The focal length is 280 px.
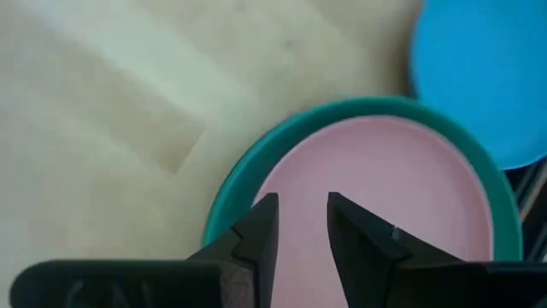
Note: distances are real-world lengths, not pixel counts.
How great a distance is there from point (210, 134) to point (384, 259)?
194 millimetres

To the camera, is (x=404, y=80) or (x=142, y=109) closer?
(x=142, y=109)

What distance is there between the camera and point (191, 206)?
0.232 m

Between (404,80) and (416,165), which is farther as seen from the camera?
(404,80)

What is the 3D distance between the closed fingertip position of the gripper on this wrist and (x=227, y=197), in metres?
0.095

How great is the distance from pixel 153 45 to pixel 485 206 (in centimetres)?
30.8

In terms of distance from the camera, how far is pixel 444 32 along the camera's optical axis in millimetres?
273

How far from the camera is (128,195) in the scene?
0.221 m

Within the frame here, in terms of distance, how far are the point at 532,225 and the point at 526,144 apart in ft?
0.314

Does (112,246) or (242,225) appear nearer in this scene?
(242,225)

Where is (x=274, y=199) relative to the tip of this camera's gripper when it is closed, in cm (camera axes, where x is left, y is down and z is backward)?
(1.1, -0.3, 1.3)

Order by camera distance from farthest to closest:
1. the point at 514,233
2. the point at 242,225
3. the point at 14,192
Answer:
1. the point at 514,233
2. the point at 14,192
3. the point at 242,225

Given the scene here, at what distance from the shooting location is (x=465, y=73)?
0.920 feet

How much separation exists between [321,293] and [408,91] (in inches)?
8.17

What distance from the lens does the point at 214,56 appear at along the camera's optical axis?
23.3 cm

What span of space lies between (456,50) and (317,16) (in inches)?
5.83

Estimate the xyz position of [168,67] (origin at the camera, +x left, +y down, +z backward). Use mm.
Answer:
(86, -72, -225)

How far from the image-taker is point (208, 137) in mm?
234

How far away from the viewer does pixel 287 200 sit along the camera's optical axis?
0.212 m

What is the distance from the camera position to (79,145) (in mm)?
211

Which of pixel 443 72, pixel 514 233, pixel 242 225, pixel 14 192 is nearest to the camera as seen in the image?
pixel 242 225

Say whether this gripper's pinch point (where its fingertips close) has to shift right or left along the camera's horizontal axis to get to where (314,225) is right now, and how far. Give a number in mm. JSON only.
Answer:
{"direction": "right", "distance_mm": 21}

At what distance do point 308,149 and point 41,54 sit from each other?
0.210m

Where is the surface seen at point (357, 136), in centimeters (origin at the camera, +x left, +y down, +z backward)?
(-6.4, -1.5, -21.5)

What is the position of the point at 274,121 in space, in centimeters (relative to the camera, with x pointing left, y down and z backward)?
(0.0, -3.0, -24.6)

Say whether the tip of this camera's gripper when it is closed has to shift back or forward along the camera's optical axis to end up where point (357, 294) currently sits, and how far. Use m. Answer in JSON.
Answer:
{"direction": "back", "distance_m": 0.032}

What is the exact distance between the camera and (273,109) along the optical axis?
0.246 metres
